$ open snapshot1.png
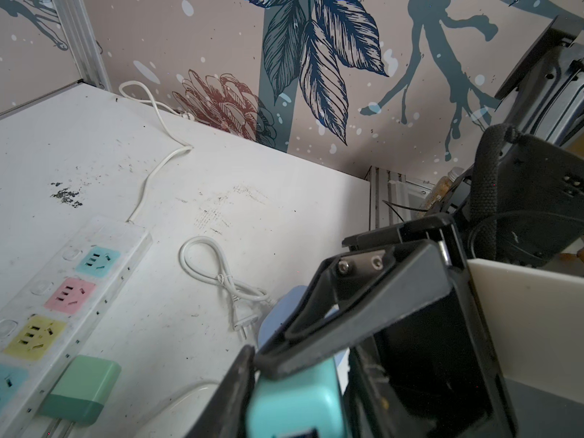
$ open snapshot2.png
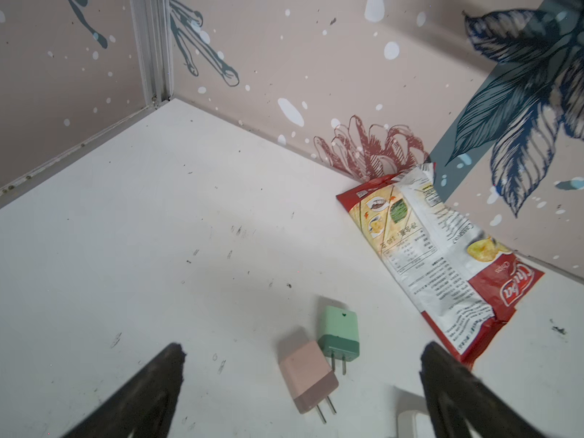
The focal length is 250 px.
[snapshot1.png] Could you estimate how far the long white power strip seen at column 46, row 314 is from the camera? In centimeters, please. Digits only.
26.5
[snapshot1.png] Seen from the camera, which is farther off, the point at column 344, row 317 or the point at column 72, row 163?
point at column 72, row 163
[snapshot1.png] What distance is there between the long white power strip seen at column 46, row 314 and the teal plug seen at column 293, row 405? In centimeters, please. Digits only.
32.5
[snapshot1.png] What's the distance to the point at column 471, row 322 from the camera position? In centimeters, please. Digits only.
10.3
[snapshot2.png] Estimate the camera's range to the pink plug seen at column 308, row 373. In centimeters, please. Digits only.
23.6
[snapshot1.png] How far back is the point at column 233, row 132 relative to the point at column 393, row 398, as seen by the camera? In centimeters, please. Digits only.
58.1
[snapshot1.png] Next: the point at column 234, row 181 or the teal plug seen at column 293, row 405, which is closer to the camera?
teal plug seen at column 293, row 405
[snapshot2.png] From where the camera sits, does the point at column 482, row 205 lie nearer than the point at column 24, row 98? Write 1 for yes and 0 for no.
0
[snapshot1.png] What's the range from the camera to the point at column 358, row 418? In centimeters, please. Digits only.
7.1
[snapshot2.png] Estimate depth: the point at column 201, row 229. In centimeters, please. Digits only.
32.9
